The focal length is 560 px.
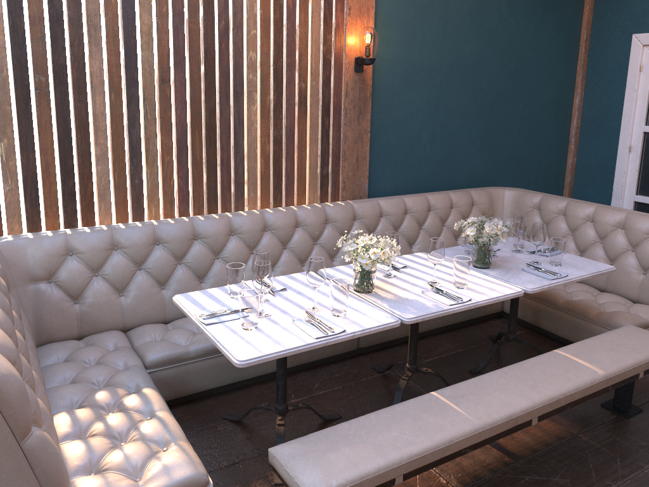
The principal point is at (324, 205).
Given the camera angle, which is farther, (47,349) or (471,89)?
(471,89)

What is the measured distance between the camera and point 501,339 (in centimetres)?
388

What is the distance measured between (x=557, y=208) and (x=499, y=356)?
1443 mm

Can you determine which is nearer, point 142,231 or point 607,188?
point 142,231

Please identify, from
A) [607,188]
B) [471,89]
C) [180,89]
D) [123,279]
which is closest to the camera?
[123,279]

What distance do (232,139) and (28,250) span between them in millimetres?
1392

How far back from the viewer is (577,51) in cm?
543

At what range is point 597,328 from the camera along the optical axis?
3.57m

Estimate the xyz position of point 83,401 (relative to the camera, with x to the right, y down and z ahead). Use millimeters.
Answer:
(-1066, 864, 2480)

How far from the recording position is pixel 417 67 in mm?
4449

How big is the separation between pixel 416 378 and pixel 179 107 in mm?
2185

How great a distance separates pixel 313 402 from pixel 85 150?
1925 millimetres

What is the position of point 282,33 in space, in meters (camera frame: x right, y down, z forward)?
(-0.28, -1.15, 3.74)

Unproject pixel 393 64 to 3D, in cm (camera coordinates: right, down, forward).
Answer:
(53, -108, 432)

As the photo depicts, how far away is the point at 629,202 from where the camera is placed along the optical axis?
5.25 metres

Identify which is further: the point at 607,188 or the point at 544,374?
the point at 607,188

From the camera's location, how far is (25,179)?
311 centimetres

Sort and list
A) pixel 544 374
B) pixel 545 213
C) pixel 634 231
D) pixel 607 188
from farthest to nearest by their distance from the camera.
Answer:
1. pixel 607 188
2. pixel 545 213
3. pixel 634 231
4. pixel 544 374

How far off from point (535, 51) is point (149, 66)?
3.52m

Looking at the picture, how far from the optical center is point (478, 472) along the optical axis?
2517mm

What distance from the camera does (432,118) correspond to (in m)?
4.63

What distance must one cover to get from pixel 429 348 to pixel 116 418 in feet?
6.87

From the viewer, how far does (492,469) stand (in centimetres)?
254
